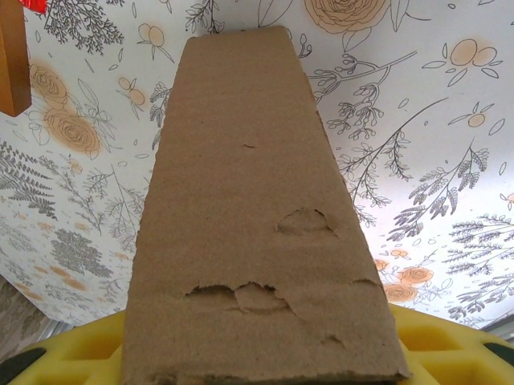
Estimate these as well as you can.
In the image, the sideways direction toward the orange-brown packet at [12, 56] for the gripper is left.
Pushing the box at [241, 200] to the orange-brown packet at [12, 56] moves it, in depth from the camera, farther
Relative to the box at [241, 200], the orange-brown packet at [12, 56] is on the left in the image.
